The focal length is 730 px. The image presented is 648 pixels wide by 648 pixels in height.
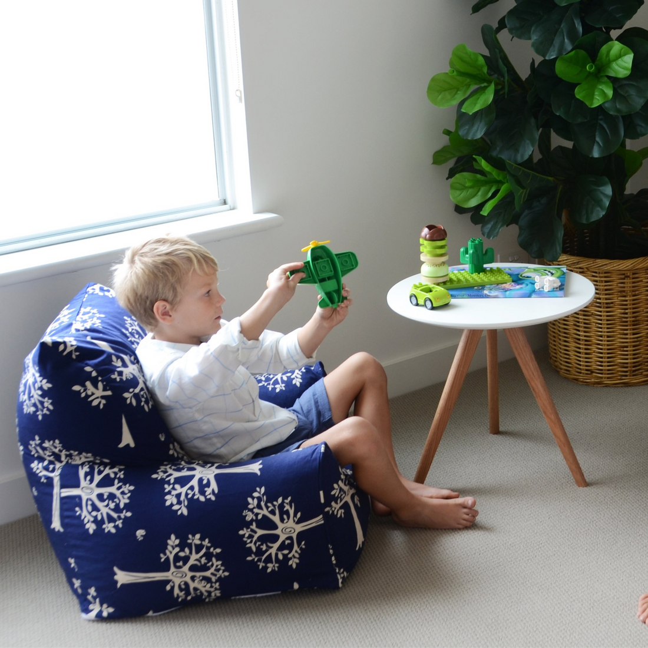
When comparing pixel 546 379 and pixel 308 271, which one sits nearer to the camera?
pixel 308 271

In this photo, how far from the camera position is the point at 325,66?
216 centimetres

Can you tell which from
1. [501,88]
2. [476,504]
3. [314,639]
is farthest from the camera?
[501,88]

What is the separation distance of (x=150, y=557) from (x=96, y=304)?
0.62 m

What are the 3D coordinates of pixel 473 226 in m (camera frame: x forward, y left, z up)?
(2.62, -0.54, 0.35)

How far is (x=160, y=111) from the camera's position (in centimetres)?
213

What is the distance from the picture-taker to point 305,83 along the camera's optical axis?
7.02ft

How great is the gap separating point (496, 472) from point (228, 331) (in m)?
0.96

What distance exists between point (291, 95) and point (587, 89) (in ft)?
2.71

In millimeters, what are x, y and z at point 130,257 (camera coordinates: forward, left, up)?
(1585, 419, 145)

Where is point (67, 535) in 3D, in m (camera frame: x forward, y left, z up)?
(1.54, 0.54, -0.45)

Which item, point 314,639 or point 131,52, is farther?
point 131,52

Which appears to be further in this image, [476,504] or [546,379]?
[546,379]

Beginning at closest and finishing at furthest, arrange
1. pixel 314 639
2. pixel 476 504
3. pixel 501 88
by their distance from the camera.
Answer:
pixel 314 639
pixel 476 504
pixel 501 88

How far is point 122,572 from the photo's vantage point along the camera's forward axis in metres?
1.51

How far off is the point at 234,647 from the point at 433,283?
3.29 ft

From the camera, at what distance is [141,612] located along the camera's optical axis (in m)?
1.56

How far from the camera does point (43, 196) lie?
2010 mm

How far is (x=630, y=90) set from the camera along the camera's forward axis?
2000 millimetres

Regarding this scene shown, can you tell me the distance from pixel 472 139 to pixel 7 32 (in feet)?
4.47

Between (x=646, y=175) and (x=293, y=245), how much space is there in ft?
5.05

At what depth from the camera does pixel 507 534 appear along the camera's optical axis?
1.76 meters

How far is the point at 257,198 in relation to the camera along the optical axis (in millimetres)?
2145
